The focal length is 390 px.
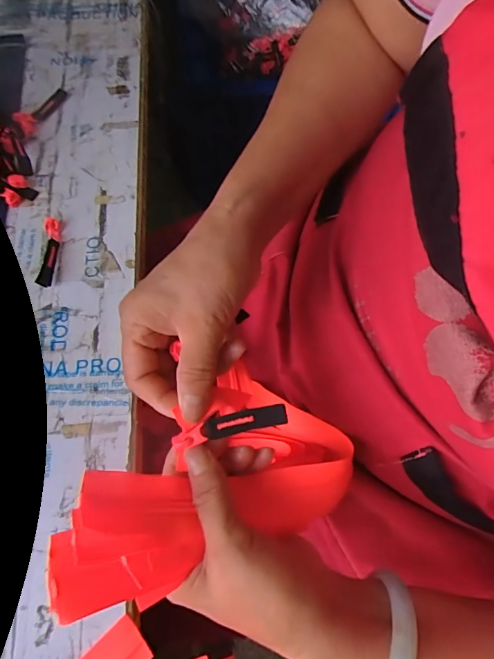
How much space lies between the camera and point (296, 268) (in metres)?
0.354

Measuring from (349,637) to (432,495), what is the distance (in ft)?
0.383

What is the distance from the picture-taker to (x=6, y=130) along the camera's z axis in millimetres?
395

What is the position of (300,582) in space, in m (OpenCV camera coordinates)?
(0.027, 0.127, 0.198)

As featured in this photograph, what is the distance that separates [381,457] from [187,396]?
0.154m

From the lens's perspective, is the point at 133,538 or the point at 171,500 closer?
the point at 133,538

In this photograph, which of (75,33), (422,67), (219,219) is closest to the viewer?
(422,67)

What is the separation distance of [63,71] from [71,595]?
505 mm

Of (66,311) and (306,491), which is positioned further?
(66,311)

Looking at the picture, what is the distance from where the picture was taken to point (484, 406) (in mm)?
201

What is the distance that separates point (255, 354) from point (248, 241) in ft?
0.650

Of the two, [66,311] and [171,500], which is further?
[66,311]

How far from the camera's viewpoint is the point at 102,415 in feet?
1.039

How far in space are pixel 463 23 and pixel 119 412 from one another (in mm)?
313

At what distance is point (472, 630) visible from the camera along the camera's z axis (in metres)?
0.214

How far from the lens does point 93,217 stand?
380mm

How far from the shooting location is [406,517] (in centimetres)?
30.9

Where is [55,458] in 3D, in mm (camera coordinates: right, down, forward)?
(-149, 100, 305)

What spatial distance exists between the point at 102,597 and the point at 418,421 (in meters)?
0.204

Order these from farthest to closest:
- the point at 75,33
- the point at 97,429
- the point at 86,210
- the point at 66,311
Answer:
the point at 75,33 → the point at 86,210 → the point at 66,311 → the point at 97,429

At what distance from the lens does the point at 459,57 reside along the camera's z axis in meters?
0.164

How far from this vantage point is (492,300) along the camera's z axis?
154mm

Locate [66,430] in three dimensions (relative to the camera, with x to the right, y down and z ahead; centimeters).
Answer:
(-14.4, 8.0, 31.2)
